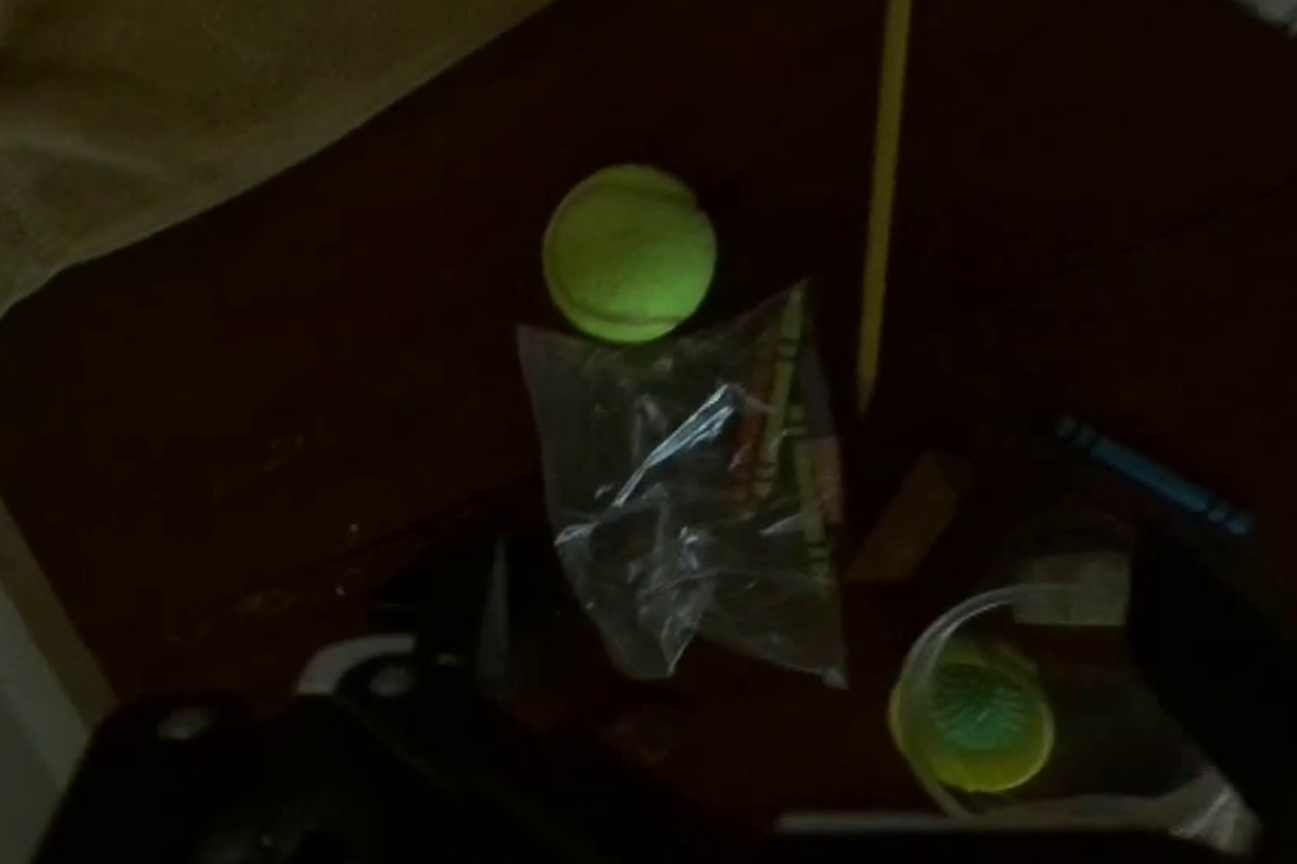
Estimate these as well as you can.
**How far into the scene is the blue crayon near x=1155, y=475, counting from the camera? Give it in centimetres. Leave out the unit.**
41.5

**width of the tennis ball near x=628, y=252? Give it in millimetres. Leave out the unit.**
62

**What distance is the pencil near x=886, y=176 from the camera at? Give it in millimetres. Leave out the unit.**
420

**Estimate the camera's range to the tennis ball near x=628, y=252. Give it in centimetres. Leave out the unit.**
40.4

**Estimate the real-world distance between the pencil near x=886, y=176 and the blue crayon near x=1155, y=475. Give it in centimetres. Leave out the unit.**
14.3

